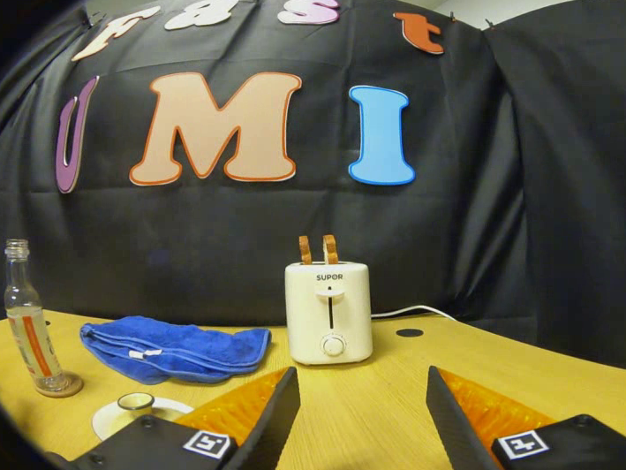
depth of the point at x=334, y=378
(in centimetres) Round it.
Roughly 36 centimetres from the viewpoint.

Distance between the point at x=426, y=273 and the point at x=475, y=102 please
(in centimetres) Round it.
Approximately 62 centimetres.

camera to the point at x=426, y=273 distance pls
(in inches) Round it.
Approximately 26 inches.

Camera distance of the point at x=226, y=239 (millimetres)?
I'd say 629 millimetres.

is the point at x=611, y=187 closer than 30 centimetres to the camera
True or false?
False.

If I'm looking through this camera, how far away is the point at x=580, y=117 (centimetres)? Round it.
Depth: 45 centimetres.

